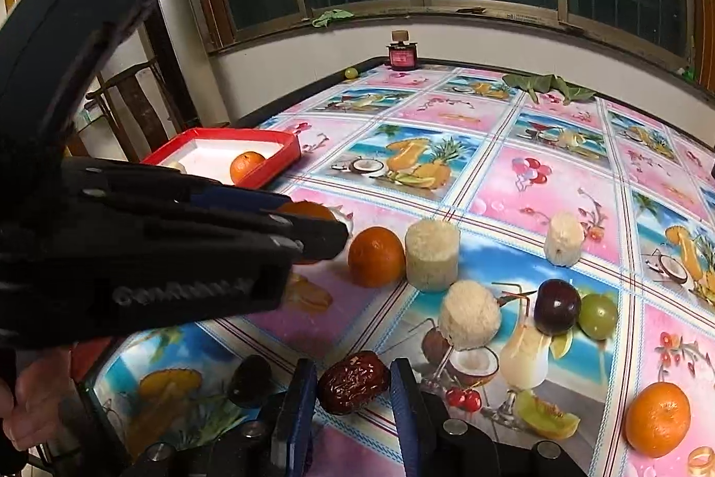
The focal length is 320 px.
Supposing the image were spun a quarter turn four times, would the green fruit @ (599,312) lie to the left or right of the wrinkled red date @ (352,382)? right
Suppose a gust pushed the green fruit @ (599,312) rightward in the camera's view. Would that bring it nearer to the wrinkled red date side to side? no
